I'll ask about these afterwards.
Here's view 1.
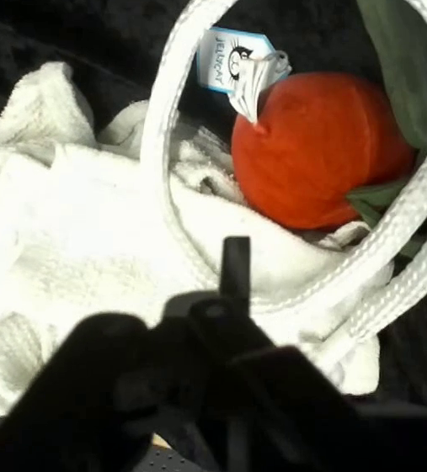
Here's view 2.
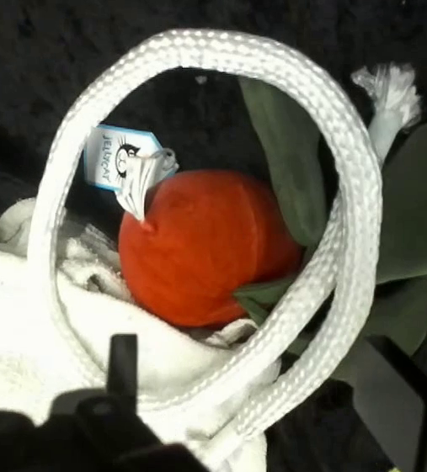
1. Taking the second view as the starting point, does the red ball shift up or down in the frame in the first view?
Up
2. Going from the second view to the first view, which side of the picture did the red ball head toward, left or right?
Right
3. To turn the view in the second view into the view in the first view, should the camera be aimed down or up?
Down
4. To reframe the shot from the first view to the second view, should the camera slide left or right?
Right
